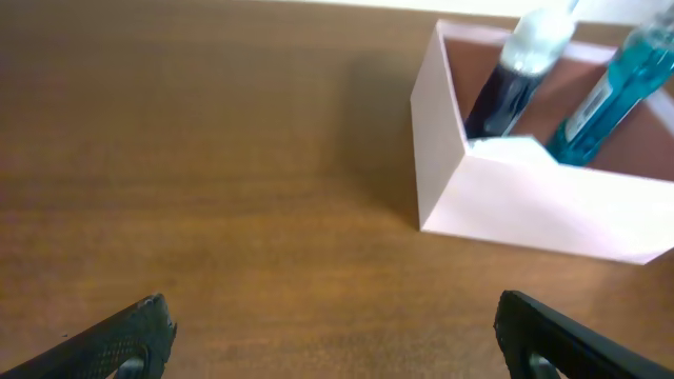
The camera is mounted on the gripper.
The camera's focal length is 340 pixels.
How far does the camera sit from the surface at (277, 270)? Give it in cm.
24.5
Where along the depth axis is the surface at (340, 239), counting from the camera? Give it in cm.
26.8
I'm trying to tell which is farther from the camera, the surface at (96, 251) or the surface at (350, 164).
surface at (350, 164)
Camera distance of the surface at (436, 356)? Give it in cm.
22.0
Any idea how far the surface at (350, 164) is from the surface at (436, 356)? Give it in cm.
17.5
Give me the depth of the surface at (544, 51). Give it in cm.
27.7
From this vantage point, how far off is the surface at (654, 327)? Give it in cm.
25.2
